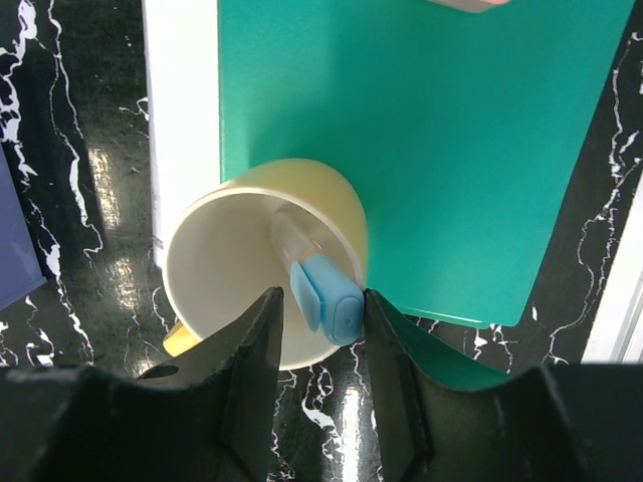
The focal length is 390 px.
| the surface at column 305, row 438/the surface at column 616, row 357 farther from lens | the surface at column 305, row 438 |
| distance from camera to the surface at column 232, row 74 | 22 cm |
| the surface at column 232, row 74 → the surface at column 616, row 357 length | 30 cm |
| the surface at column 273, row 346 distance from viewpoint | 12 cm |
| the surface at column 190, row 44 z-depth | 21 cm |
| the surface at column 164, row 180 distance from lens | 25 cm |
